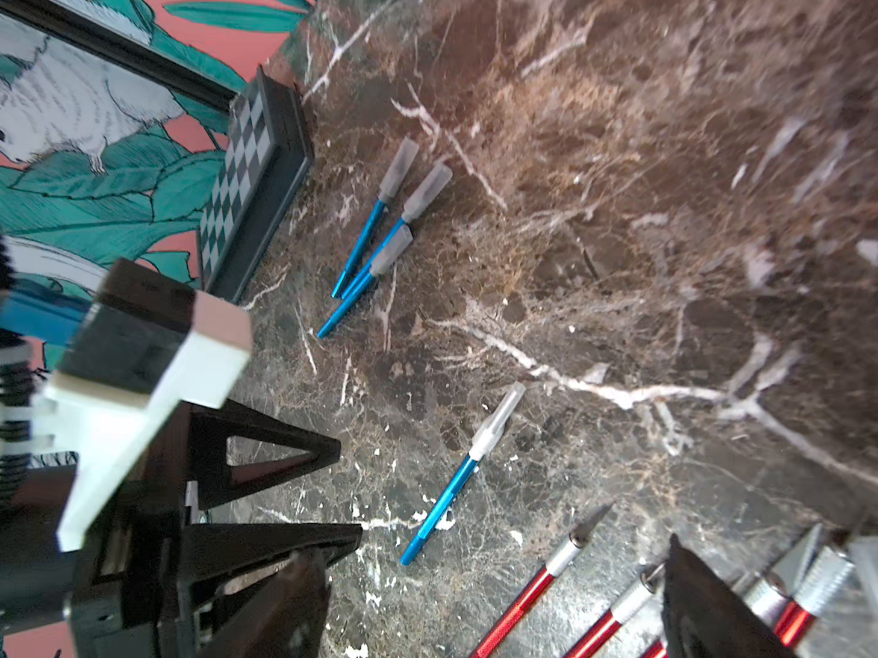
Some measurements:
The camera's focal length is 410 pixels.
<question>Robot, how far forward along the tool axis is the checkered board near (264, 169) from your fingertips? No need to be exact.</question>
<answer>Roughly 38 cm ahead of the tips.</answer>
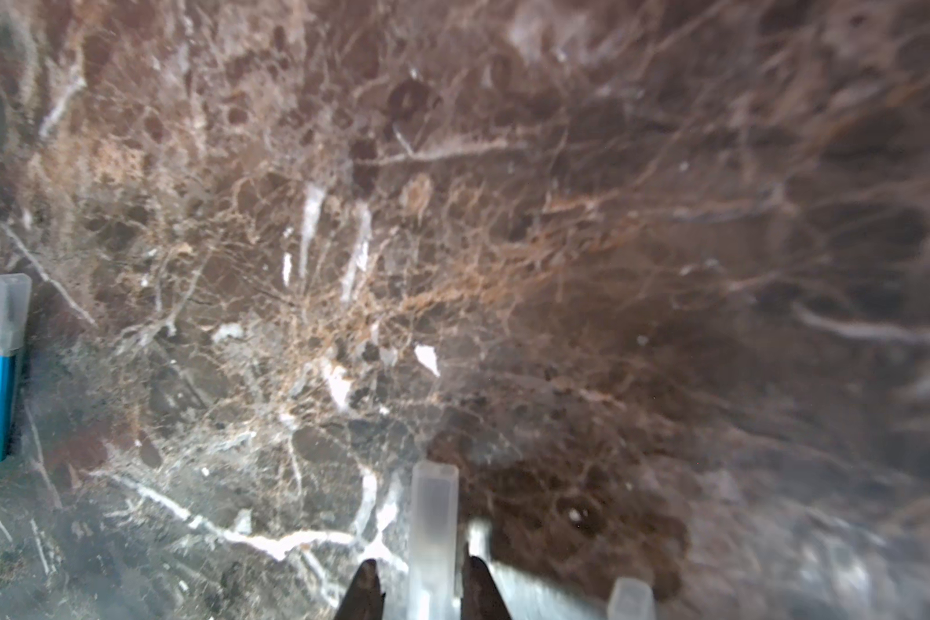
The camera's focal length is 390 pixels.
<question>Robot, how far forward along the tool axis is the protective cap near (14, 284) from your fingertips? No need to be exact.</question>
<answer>Roughly 12 cm ahead of the tips.</answer>
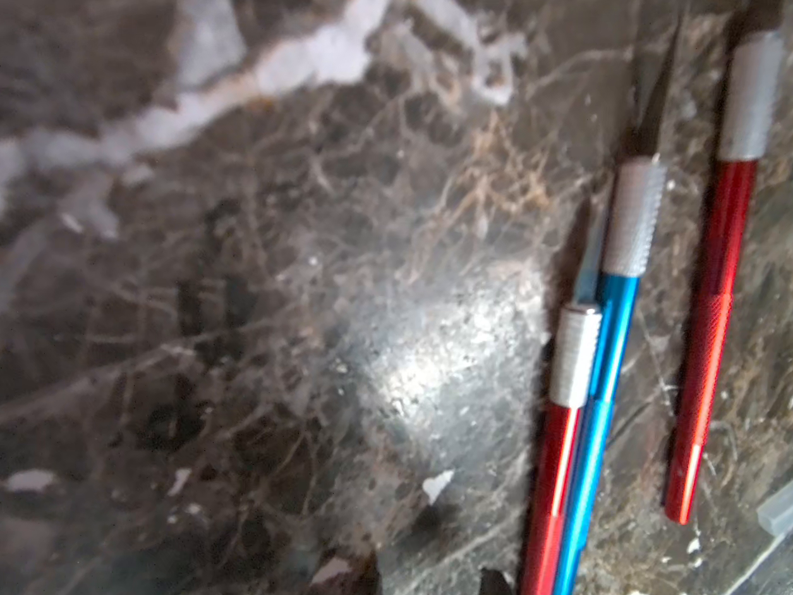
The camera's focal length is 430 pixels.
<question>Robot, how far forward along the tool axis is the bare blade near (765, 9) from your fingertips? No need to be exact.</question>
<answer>Roughly 4 cm ahead of the tips.</answer>
